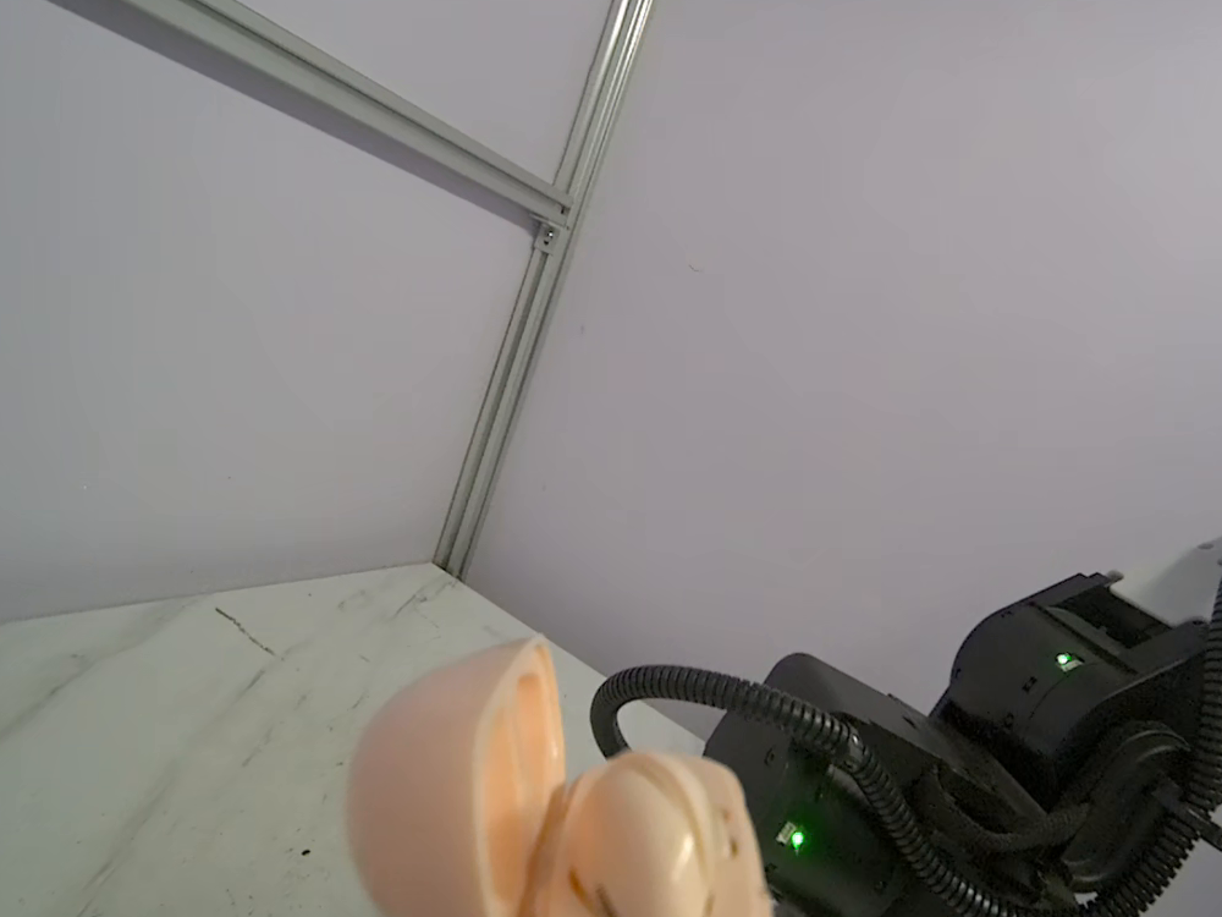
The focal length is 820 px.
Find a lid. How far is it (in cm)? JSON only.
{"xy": [461, 747], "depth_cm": 7.6}
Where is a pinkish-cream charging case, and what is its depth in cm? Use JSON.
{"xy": [592, 884], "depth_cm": 7.3}
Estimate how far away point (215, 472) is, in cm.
66.1
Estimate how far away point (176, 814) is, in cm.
44.9
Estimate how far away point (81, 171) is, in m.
0.494
